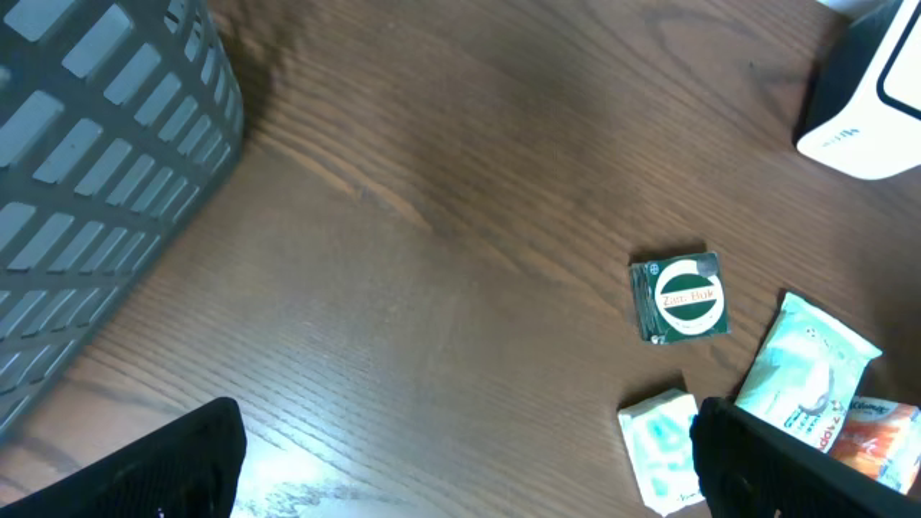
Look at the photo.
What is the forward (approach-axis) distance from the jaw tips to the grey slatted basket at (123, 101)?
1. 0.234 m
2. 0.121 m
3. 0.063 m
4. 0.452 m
2.
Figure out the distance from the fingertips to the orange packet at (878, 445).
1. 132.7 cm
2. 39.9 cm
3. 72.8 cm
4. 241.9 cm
2.
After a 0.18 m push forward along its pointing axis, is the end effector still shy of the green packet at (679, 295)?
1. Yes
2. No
1.
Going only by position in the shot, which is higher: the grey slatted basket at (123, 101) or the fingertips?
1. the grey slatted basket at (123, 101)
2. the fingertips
1.
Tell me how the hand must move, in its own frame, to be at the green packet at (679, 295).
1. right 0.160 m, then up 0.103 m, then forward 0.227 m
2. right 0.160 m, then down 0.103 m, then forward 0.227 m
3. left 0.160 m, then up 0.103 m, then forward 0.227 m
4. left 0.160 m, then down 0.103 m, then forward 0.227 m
2.
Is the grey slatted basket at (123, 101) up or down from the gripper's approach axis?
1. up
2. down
1.
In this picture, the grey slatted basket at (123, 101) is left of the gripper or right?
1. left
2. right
1.
